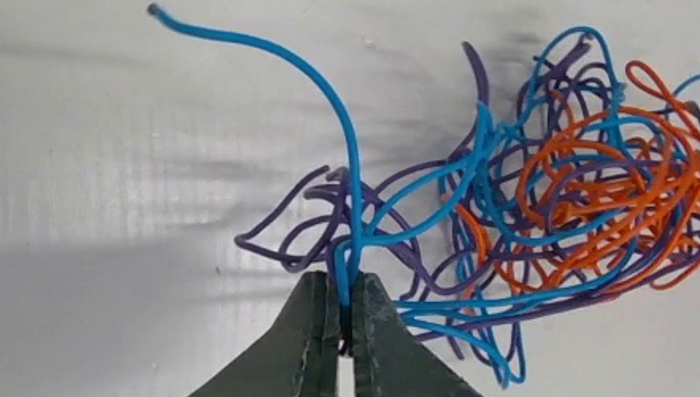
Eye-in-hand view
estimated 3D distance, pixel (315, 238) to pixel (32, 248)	79 millimetres.
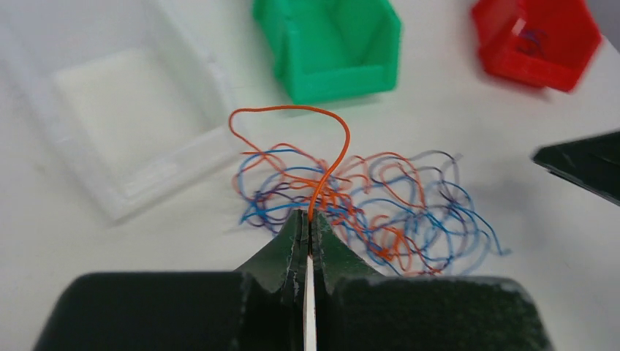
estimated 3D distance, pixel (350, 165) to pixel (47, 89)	254 millimetres.
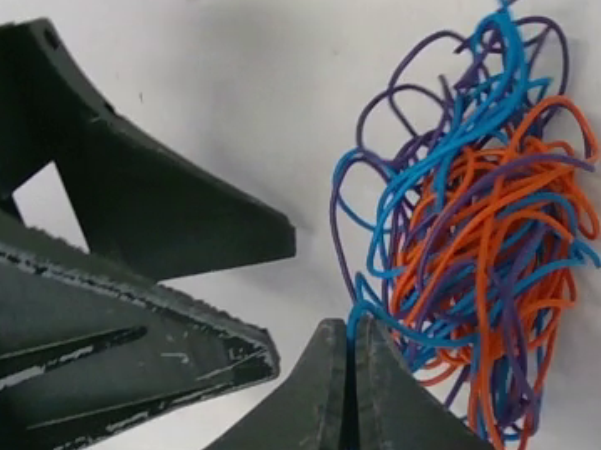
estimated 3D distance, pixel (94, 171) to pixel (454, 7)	142 millimetres.
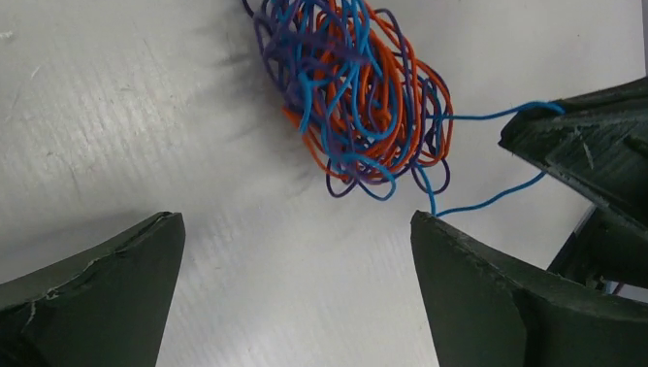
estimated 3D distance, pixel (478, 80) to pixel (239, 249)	216 millimetres.
